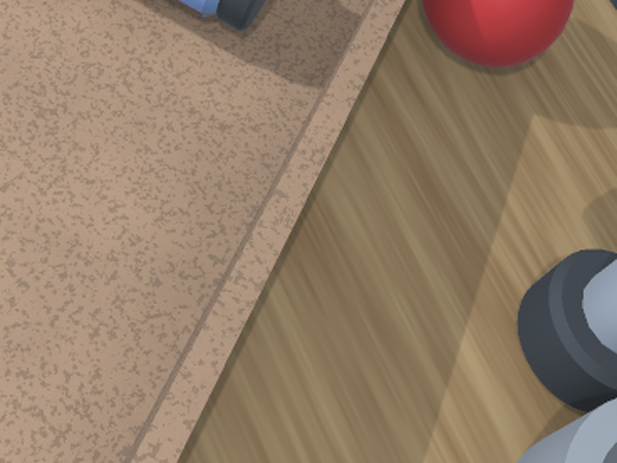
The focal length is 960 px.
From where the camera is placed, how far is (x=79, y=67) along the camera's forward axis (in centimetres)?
42.2

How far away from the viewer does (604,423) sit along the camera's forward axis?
371 mm

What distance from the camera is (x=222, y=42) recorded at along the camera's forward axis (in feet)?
1.50

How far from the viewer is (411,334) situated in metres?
0.42

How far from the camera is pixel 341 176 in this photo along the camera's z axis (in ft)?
1.46

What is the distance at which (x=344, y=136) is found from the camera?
457 mm

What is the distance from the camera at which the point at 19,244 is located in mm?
375

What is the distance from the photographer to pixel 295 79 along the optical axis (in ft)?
1.51

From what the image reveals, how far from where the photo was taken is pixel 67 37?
0.43m
